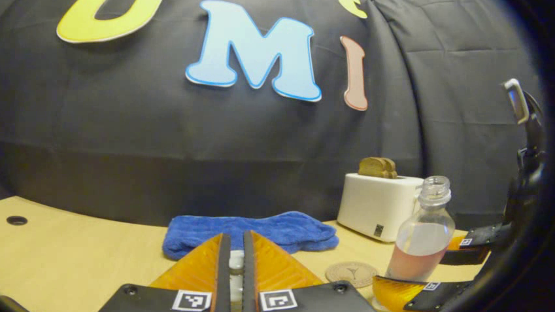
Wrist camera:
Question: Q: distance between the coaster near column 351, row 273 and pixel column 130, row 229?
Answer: about 0.461 m

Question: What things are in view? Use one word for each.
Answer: Toaster, bread, bottle, towel, coaster, letters, grippers, table, curtain

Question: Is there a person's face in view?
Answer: No, there is no face in view.

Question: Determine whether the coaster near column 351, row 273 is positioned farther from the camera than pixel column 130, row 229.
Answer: no

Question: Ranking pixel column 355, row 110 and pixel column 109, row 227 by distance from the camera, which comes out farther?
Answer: pixel column 355, row 110

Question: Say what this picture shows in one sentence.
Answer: Robot grippers with orange fingers are at a light wooden table with a blue towel, a white toaster holding bread, a round coaster and a clear bottle of pink liquid, in front of a black cloth with large letters on it.

